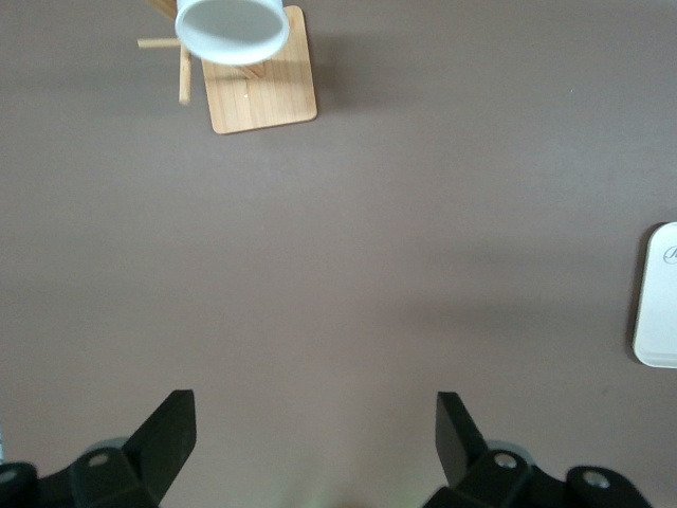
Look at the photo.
<question>What distance separates pixel (517, 202) from pixel (560, 237) in cm? Just the number.</question>
<answer>8.3</answer>
<question>Estimate the distance between the camera and pixel (517, 202). (in cm) Just the number.</question>
<answer>60.9</answer>
<question>So how far away from us is pixel (560, 237) in this picture in cm? Just the number.</question>
<answer>61.1</answer>
<question>What's the range from the camera to pixel (284, 410) in cm? Just the number.</question>
<answer>68.7</answer>
<question>Say the depth of pixel (17, 264). (in cm) Just the number.</question>
<answer>68.4</answer>
<question>Work out how far pixel (354, 62) is from the camera's viewpoint. (in cm) Just the number.</question>
<answer>59.8</answer>
<question>Give me the range from the camera to pixel (131, 241). (in cm) Just the number.</question>
<answer>66.3</answer>
<question>Say whether pixel (127, 163) is located less than 100 cm from the camera that shot this. Yes or no?</question>
<answer>yes</answer>
